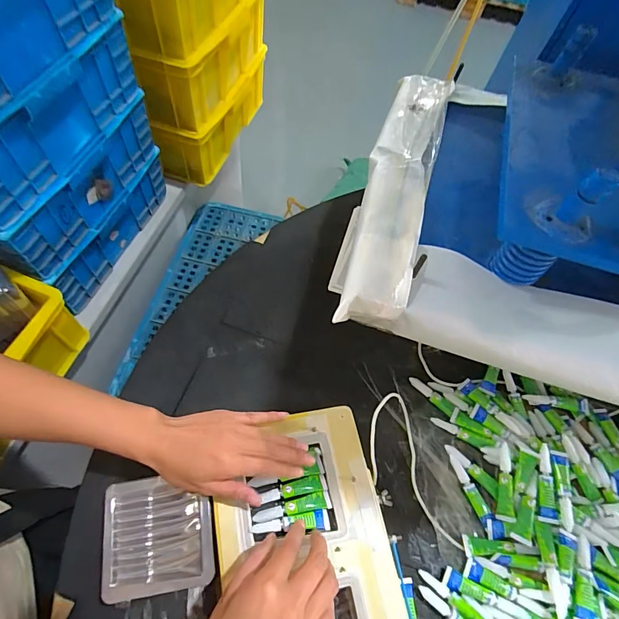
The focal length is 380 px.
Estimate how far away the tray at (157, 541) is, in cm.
39.0
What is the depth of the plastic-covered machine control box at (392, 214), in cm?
46.1
